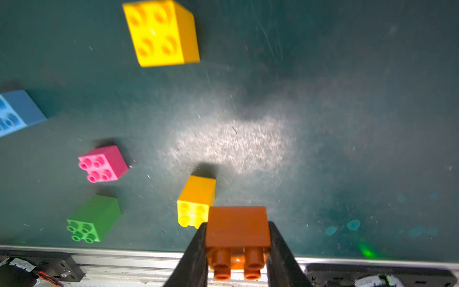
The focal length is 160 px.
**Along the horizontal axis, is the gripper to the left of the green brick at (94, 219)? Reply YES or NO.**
NO.

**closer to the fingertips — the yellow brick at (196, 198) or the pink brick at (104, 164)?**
The yellow brick.

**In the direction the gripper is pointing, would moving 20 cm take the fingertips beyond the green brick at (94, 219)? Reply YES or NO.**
YES.

